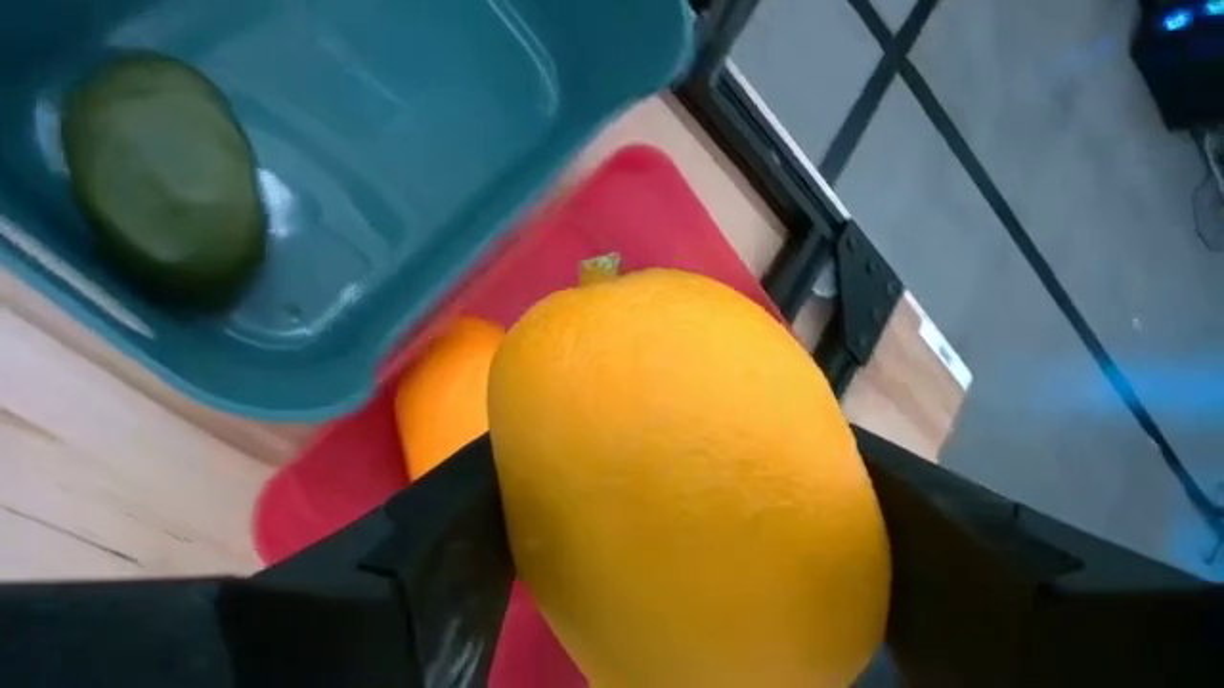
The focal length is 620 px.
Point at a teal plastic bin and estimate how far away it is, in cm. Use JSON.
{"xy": [423, 104], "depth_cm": 24.9}
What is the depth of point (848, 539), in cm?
7.8
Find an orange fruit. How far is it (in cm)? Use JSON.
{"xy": [695, 522], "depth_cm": 7.5}
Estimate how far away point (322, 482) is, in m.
0.231
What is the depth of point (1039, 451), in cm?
208.5
